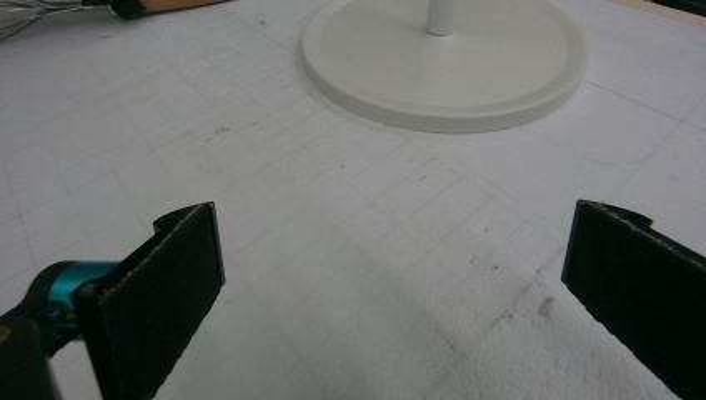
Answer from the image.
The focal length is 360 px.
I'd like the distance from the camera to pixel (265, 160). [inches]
8.1
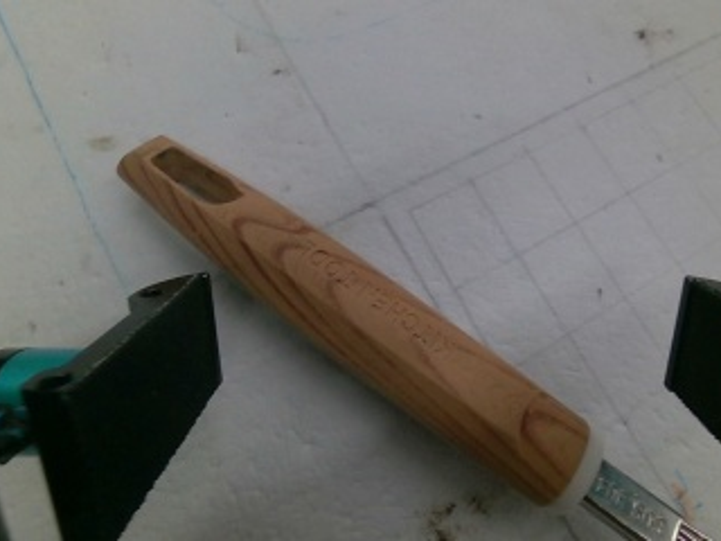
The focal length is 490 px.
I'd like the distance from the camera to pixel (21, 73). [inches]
5.2
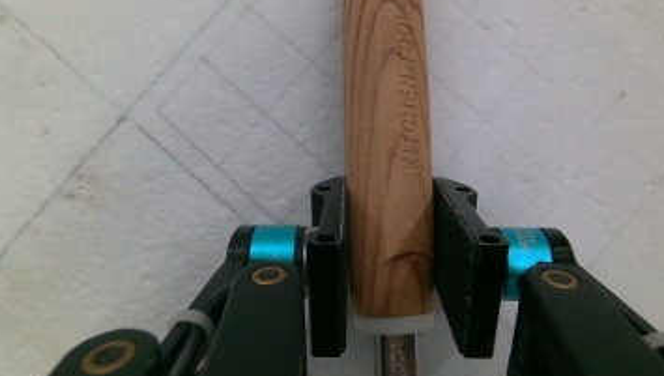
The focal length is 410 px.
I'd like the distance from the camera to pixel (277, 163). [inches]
4.4
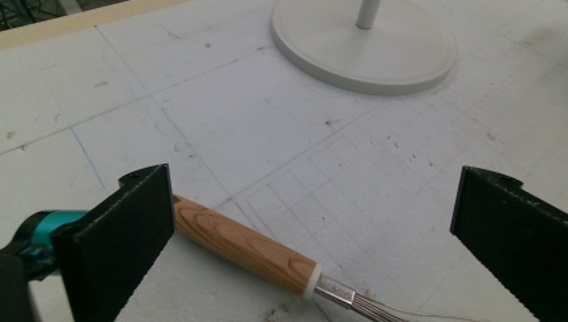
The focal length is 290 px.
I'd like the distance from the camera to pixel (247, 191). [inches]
7.9
